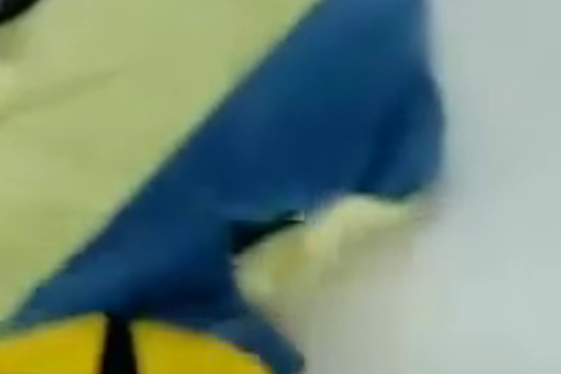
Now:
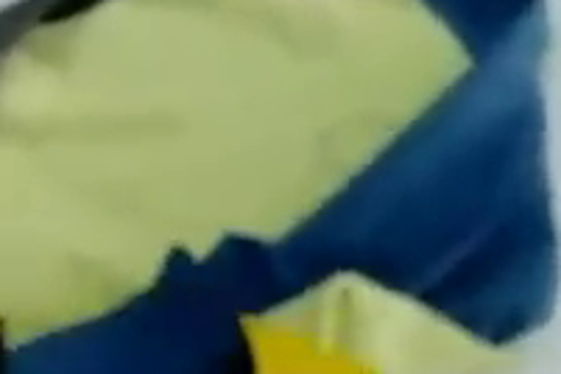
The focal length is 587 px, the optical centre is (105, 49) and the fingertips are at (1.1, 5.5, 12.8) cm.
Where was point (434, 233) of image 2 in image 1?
[320, 120]
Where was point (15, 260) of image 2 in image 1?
out of view
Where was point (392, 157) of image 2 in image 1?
[271, 65]
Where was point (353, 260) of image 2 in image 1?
[250, 159]
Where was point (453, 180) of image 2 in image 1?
[333, 72]
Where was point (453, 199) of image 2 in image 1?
[335, 88]
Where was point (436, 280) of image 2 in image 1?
[332, 160]
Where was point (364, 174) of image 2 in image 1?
[247, 82]
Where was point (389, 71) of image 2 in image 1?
out of view
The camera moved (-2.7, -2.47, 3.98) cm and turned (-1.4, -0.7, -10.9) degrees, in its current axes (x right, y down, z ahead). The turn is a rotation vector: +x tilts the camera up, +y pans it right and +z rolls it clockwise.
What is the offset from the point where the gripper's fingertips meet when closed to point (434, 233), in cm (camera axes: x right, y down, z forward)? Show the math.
Same point in image 1: (320, 120)
Lens distortion: too large to triangulate
Depth by eye ≈ 14.6 cm
Right of the camera ≈ 9.6 cm
Down from the camera ≈ 5.4 cm
Offset = (right, down, depth) - fingertips = (9.6, 5.4, 14.6) - (1.1, 5.5, 12.8) = (8.5, -0.1, 1.8) cm
Would the fingertips close on that exact spot? no
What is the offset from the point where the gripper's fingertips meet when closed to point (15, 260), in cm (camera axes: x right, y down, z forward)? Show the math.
Same point in image 1: out of view, so can't triangulate
Depth by eye ≈ 21.8 cm
Right of the camera ≈ -3.6 cm
Down from the camera ≈ 8.3 cm
Offset = (right, down, depth) - fingertips = (-3.6, 8.3, 21.8) - (1.1, 5.5, 12.8) = (-4.7, 2.8, 9.0) cm
Would the fingertips close on that exact spot? no
